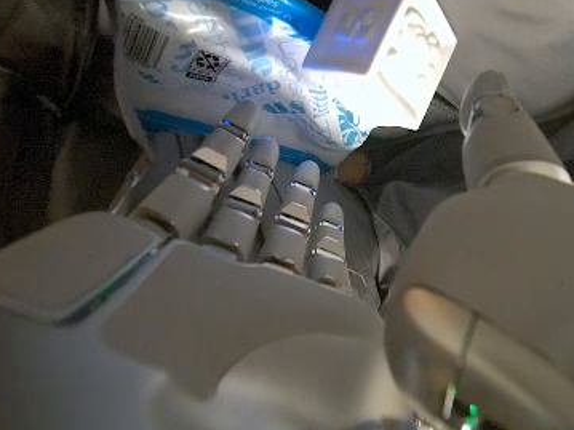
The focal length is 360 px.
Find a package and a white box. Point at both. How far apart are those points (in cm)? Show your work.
Package: pixel (216, 31), depth ~ 19.6 cm
White box: pixel (384, 45), depth ~ 16.2 cm
Offset across the image ~ 8.9 cm
Depth offset = 19.6 - 16.2 = 3.4 cm
Distance = sqrt(offset across the image**2 + depth offset**2) = sqrt(8.9**2 + 3.4**2) = 9.5 cm
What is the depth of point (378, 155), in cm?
33.4
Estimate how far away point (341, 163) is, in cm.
33.5
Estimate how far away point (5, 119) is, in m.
0.156
